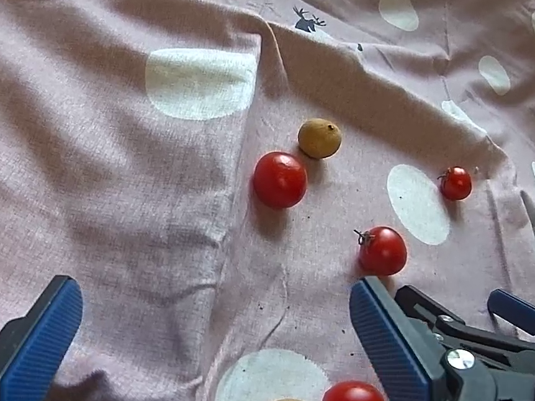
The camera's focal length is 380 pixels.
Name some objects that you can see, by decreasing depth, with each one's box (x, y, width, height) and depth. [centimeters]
1. red tomato: [440, 167, 32, 34], 26.5 cm
2. yellow-brown round fruit: [298, 118, 44, 41], 22.6 cm
3. red tomato: [253, 151, 54, 58], 19.3 cm
4. red tomato: [358, 226, 50, 50], 19.0 cm

